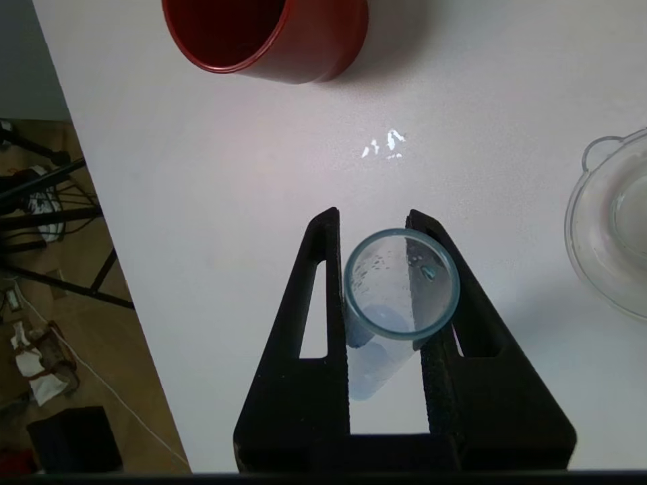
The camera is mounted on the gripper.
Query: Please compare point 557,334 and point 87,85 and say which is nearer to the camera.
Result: Point 557,334
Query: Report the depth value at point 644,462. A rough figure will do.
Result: 23 cm
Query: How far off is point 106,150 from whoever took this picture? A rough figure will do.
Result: 41 cm
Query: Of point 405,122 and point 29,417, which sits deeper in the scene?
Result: Point 29,417
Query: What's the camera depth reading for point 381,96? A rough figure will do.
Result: 27 cm
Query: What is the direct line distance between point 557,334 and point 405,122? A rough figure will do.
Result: 15 cm
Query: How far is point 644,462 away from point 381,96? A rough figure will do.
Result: 25 cm
